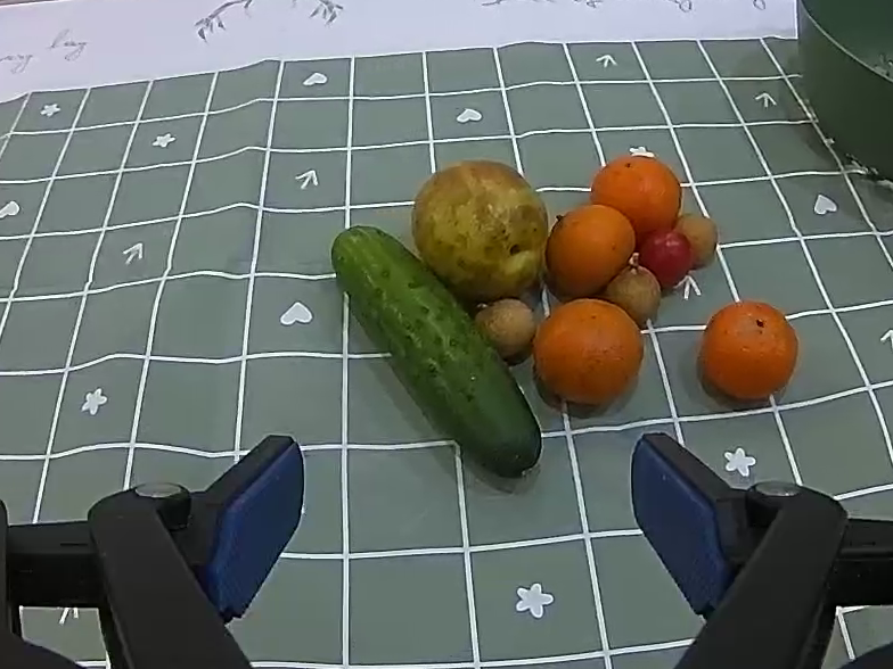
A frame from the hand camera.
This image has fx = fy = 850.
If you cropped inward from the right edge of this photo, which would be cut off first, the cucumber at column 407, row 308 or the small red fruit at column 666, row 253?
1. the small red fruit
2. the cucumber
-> 1. the small red fruit
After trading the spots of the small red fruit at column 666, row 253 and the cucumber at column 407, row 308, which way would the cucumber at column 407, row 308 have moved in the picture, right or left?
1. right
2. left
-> 1. right
